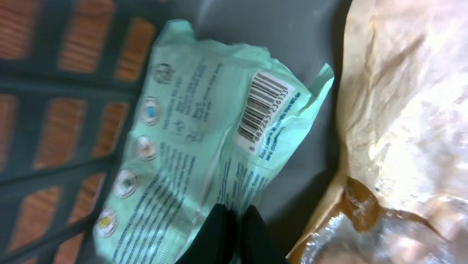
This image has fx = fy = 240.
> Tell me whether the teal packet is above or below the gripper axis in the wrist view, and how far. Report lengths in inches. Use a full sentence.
In the gripper frame, the vertical correction needed to align with the teal packet is 1.6 in up.
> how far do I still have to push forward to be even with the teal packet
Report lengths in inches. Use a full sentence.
Along the gripper's pointing direction, the teal packet lies ahead of the fingertips by 0.6 in.
